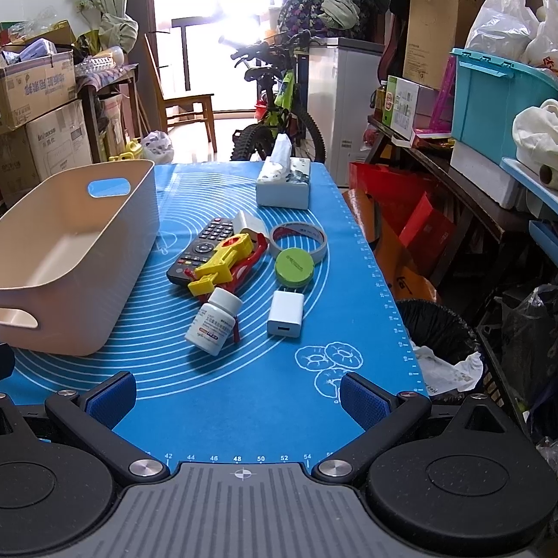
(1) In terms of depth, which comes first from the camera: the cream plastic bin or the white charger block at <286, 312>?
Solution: the cream plastic bin
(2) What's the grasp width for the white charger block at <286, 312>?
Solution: 4 cm
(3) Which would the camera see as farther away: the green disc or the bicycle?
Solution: the bicycle
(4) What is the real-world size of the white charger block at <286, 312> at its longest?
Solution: 5 cm
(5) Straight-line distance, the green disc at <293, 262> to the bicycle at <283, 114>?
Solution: 95 cm
